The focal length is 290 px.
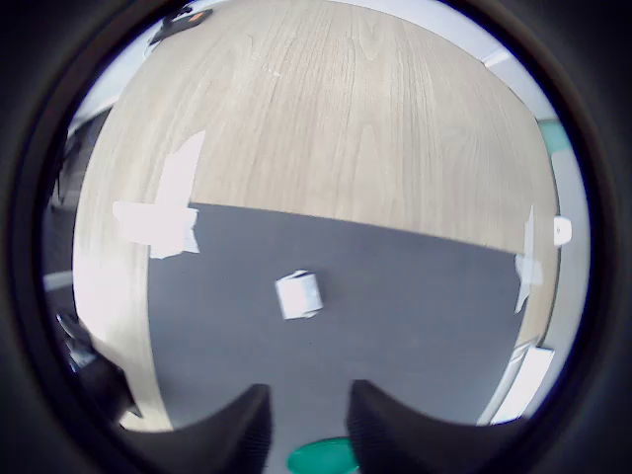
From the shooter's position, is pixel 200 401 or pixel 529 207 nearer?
pixel 200 401

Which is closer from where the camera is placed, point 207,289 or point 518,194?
point 207,289

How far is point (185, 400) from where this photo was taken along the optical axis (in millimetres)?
167

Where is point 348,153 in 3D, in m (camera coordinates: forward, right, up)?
(0.192, 0.021, 0.066)

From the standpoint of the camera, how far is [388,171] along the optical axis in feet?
0.645

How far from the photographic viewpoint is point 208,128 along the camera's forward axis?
0.580 ft

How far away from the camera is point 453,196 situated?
20.6cm

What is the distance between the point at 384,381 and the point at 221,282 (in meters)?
0.147

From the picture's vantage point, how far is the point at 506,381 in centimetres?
22.8

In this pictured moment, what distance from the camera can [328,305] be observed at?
188mm

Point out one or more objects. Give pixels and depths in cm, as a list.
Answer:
- terminal (298,294): 17.4 cm
- green lid (325,456): 18.4 cm

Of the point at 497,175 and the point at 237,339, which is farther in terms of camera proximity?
the point at 497,175

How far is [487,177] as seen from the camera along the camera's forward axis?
215 millimetres

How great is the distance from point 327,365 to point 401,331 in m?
0.062

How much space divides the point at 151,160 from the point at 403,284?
220mm

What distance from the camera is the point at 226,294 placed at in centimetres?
17.7

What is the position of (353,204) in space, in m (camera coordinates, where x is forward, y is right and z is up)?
(0.192, 0.023, 0.027)

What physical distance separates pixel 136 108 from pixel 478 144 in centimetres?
34.8
